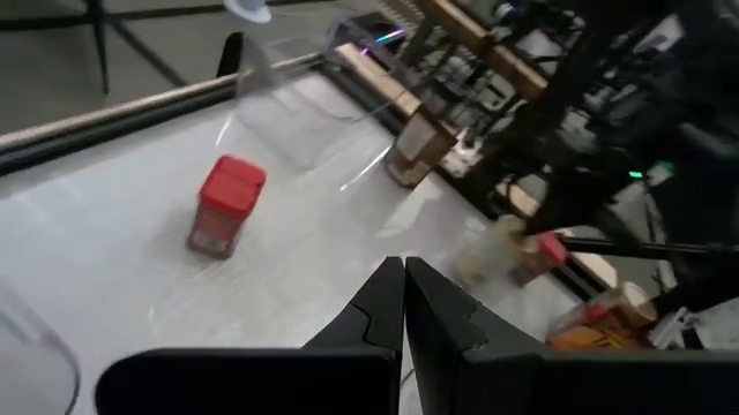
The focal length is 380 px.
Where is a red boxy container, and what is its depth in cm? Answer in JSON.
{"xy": [234, 182], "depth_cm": 34.3}
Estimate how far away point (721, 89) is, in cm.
32.9
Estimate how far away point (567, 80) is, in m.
0.563
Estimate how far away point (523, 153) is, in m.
0.585
